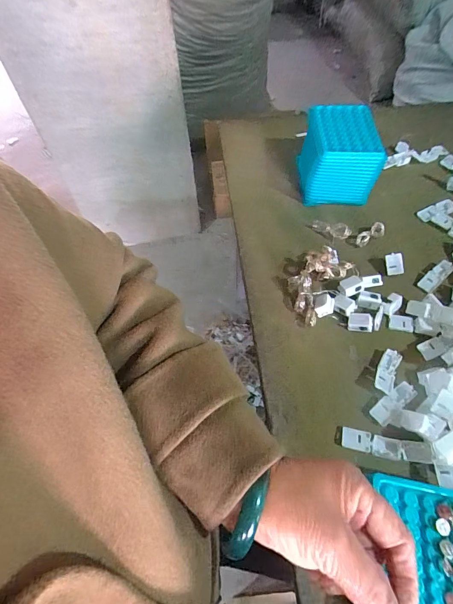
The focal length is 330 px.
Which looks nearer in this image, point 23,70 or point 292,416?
point 292,416

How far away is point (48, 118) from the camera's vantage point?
921 millimetres

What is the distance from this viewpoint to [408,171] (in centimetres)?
54.3

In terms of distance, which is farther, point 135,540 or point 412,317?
point 412,317

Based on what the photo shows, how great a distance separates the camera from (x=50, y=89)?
0.83 meters

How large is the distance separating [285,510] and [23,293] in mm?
179

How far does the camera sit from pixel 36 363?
0.14 metres

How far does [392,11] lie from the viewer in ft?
5.22

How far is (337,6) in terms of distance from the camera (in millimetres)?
1806

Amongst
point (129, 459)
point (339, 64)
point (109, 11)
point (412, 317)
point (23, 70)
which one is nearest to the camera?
point (129, 459)

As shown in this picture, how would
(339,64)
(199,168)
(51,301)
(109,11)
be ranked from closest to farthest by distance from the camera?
(51,301) → (109,11) → (199,168) → (339,64)

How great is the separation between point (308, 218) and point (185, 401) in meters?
0.36

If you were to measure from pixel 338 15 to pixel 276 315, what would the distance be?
2.23m

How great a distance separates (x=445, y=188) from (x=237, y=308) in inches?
24.35

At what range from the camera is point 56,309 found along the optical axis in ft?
0.47

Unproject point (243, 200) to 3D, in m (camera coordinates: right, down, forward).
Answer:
(0.026, -0.155, 0.511)

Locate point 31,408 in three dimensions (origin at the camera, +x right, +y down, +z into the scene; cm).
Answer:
(-8.5, 4.6, 14.5)

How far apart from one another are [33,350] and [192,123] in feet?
4.79

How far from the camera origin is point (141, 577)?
0.558 feet

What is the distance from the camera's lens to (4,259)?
0.428 ft

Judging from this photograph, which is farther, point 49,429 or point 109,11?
point 109,11

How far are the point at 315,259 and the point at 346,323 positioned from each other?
8.7cm

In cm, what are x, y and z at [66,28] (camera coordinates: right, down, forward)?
(-35.2, -60.1, 73.1)
